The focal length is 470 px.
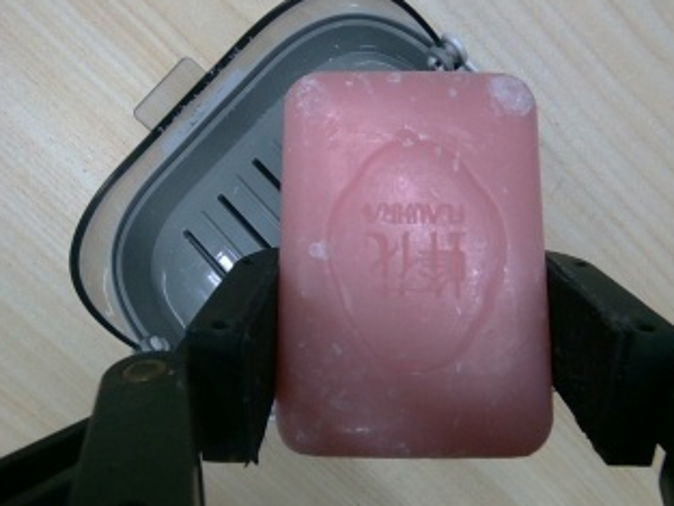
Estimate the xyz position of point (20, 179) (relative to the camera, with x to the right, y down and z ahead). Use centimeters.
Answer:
(-12.0, -2.8, 18.5)

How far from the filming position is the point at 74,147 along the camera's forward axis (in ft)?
0.602

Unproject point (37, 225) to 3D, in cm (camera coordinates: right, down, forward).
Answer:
(-11.5, -1.1, 18.7)

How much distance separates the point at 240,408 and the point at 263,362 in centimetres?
1.0

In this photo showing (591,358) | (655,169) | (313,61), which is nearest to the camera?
(591,358)

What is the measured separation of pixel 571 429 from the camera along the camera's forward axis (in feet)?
0.629

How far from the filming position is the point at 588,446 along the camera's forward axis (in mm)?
192

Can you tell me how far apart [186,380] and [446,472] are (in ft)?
0.537

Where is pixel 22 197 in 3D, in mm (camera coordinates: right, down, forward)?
(-120, -21, 186)

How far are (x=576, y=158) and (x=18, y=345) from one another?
0.233m

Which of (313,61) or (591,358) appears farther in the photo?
(313,61)

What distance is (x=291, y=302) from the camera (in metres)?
0.088

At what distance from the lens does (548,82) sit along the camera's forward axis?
17.6 centimetres

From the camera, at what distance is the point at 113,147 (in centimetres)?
18.3

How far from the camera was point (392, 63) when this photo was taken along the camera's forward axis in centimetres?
14.7

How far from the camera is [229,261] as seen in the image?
6.00 inches

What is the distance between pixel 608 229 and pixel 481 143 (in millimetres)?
127

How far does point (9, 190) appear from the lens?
0.610 ft

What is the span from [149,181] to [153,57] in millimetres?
63

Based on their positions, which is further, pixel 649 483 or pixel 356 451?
pixel 649 483

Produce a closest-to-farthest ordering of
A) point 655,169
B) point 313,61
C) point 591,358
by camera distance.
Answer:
point 591,358 < point 313,61 < point 655,169

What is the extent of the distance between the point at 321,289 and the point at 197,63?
5.16 inches

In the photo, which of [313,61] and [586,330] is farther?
[313,61]
